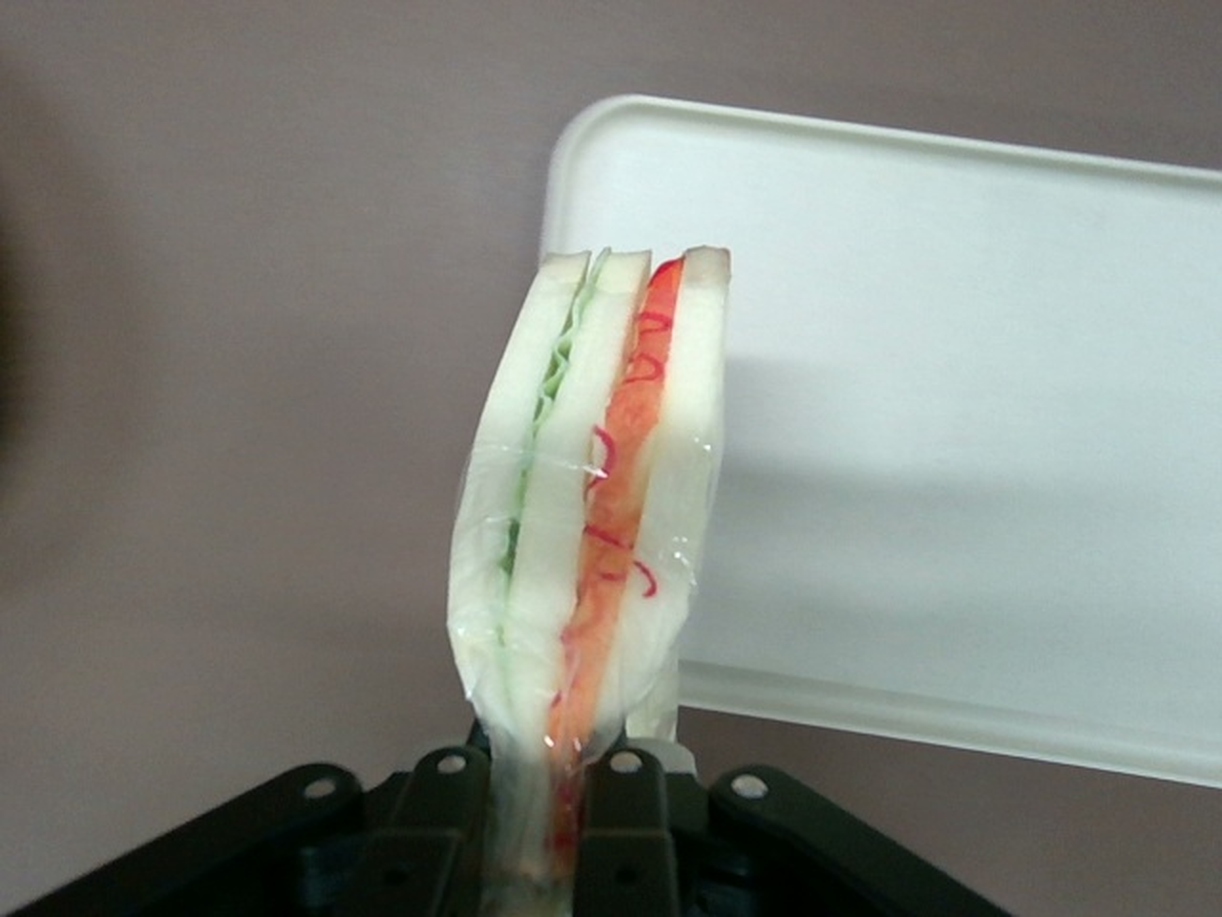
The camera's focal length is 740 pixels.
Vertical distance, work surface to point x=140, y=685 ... 0.0 inches.
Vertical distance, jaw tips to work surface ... 7.4 inches.
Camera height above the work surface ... 13.3 inches.
